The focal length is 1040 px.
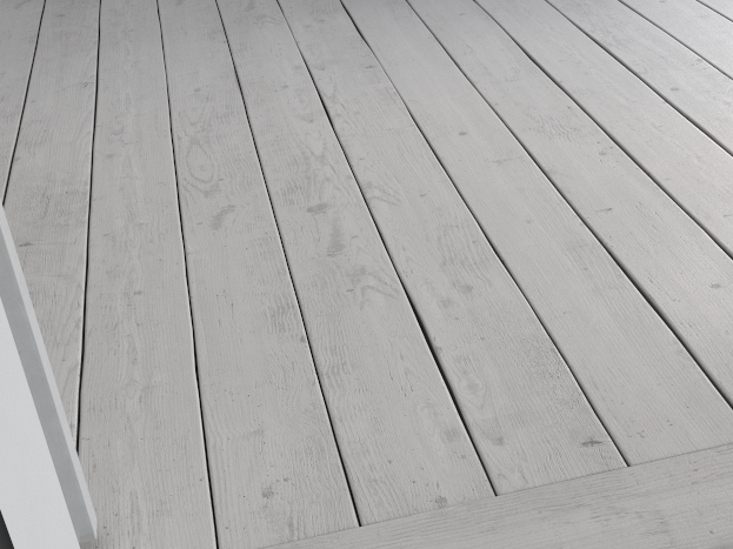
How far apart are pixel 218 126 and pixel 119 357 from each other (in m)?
0.83

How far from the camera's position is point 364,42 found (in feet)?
8.72

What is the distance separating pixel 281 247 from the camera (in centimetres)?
184

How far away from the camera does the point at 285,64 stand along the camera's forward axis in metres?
2.58

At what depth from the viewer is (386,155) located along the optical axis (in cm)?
210

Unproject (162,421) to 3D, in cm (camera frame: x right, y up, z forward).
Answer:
(-29, -21, 148)

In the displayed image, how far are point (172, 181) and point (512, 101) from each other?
0.76m

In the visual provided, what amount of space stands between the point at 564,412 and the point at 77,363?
29.0 inches

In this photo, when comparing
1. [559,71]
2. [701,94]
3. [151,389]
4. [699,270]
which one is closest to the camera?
[151,389]

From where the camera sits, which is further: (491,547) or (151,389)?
(151,389)

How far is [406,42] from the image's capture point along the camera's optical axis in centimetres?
263

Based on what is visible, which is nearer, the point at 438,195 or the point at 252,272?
the point at 252,272

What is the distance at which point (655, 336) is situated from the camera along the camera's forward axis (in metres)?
1.54

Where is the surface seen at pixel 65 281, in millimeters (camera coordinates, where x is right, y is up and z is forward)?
(-523, -12, 1812)

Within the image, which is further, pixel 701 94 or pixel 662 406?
pixel 701 94

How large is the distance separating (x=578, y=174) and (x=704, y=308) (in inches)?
18.5

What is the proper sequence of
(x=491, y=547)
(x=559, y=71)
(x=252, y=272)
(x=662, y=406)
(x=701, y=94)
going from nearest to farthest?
(x=491, y=547) → (x=662, y=406) → (x=252, y=272) → (x=701, y=94) → (x=559, y=71)

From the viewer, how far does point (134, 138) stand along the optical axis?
2289 millimetres

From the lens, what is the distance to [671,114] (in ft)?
7.04

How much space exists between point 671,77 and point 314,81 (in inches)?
32.3

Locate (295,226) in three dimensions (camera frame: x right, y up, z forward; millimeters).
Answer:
(-129, 89, 1904)

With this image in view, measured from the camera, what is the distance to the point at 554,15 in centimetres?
270

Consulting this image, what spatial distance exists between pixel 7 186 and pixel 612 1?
162 cm
